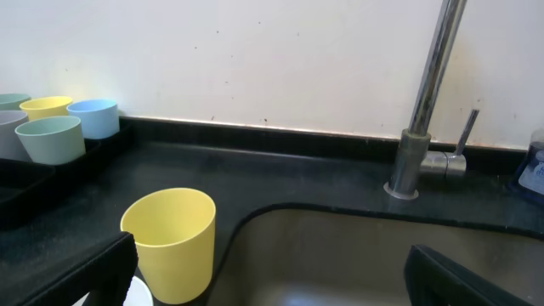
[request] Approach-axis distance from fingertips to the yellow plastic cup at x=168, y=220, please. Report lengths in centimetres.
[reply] 13.5
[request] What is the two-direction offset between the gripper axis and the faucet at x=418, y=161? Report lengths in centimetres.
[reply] 19.2 to the right and 10.5 down
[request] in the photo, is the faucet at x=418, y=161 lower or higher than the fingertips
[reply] higher
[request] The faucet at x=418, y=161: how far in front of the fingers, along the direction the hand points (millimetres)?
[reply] 256
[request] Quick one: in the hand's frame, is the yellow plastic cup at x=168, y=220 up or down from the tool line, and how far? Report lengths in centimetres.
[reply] 10.6 down
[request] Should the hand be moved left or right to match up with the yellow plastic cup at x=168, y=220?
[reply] left
